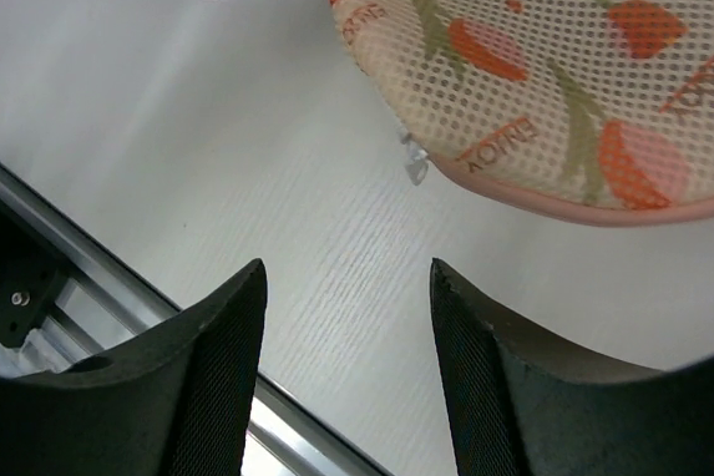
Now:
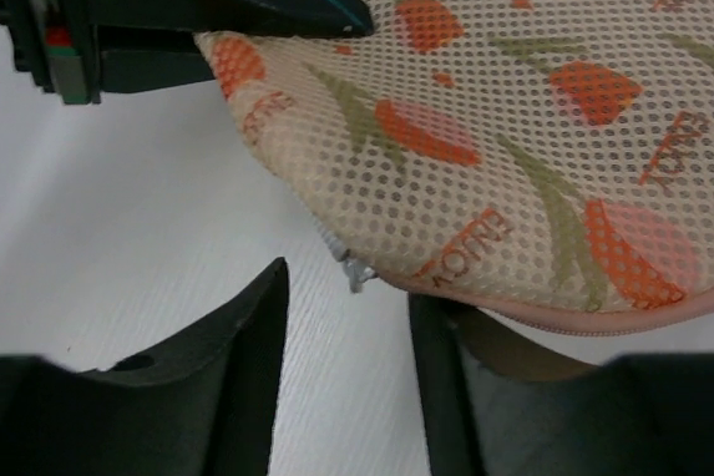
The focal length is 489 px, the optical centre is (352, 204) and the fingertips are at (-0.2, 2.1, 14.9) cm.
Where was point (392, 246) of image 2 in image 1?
[442, 135]
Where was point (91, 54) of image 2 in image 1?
out of view
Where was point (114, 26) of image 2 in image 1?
out of view
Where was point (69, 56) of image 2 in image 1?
out of view
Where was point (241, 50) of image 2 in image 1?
out of view
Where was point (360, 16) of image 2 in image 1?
out of view
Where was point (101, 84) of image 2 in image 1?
out of view
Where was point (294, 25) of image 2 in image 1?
out of view
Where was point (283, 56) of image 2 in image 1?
out of view
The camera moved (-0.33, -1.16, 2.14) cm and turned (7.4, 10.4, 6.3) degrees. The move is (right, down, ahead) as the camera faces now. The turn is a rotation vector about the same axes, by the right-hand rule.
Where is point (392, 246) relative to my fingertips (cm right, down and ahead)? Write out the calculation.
Match in image 1: (442, 135)
Lens distortion: small
With the camera's turn undone = (442, 135) rotated by (-7.4, -10.4, -6.3) degrees = (347, 195)
Shift in y = 195 - 246 = -51 px
Pixels from centre = 195 - 204 = -9 px
Depth = (focal length * move down - pixels from centre * move ahead) / shift = (489 * (-1.16) - (-9) * 2.14) / (-51) = (-567.24 - (-19.26)) / (-51) = -547.98 / (-51) = 10.7 cm
Right of the camera = (x - centre x) * depth / focal length = (392 - 352) * 10.7 / 489 = 0.9 cm
Down from the camera = (y - centre y) * depth / focal length = (246 - 204) * 10.7 / 489 = 0.9 cm
Offset = (right, down, depth) - fingertips = (0.9, 0.9, 10.7) - (-0.2, 2.1, 14.9) = (1.1, -1.2, -4.2) cm
Is that point where the fingertips would close? no
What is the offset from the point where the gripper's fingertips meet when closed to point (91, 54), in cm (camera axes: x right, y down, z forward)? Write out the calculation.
Match in image 1: out of view, so can't triangulate
Estimated depth ~ 13.1 cm
Right of the camera = (x - centre x) * depth / focal length = (91 - 352) * 13.1 / 489 = -7.0 cm
Down from the camera = (y - centre y) * depth / focal length = (54 - 204) * 13.1 / 489 = -4.0 cm
Offset = (right, down, depth) - fingertips = (-7.0, -4.0, 13.1) - (-0.2, 2.1, 14.9) = (-6.8, -6.1, -1.8) cm
Is that point where the fingertips would close? no
